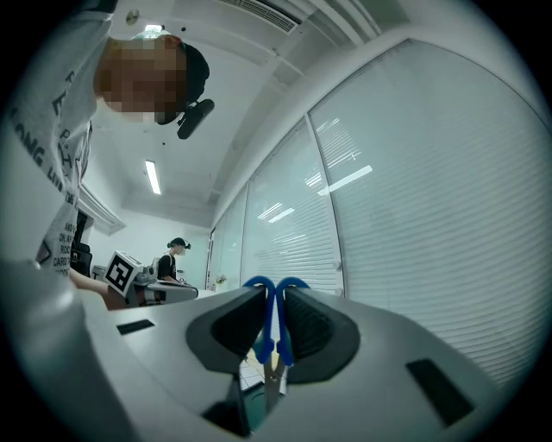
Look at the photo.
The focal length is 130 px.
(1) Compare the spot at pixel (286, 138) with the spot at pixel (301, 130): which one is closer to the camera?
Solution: the spot at pixel (301, 130)
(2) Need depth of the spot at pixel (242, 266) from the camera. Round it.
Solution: 133 centimetres
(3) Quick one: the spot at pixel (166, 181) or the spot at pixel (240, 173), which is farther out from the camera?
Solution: the spot at pixel (166, 181)
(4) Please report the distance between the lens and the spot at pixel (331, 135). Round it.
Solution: 68 centimetres
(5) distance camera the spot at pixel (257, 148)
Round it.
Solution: 187 centimetres
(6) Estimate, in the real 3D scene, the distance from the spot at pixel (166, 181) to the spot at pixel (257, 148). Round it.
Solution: 341 centimetres
